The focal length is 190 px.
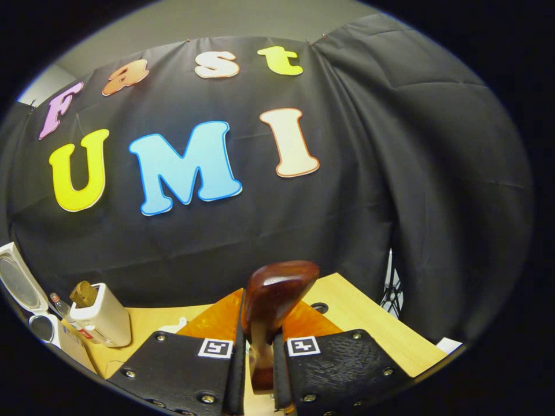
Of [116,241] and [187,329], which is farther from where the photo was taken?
[116,241]

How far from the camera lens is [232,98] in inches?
22.10

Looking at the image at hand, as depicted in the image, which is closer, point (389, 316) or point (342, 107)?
point (389, 316)

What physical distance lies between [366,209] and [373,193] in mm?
77

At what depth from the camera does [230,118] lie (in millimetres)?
565

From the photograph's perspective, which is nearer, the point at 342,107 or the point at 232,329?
the point at 232,329

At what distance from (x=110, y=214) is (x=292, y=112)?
0.78 metres

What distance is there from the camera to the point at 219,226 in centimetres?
57.0

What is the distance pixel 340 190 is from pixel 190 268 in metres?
0.62

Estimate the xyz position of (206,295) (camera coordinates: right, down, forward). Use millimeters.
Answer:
(-246, 358, 564)

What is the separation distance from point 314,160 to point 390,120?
0.39m

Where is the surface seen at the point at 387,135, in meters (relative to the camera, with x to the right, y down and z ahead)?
(0.440, -0.322, 0.590)

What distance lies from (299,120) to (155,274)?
2.717 ft

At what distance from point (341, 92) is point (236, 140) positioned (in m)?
0.58

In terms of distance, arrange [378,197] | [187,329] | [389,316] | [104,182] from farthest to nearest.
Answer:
[378,197], [104,182], [389,316], [187,329]

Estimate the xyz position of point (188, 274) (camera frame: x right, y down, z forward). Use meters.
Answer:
(-0.296, 0.258, 0.541)

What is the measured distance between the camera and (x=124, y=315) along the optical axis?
329 mm

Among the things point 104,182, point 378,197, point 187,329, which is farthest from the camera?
point 378,197

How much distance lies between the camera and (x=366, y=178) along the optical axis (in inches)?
26.33

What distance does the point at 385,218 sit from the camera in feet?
2.13

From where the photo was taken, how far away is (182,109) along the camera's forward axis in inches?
19.77

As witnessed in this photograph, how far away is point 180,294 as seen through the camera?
532 millimetres

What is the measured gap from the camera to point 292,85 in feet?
2.10
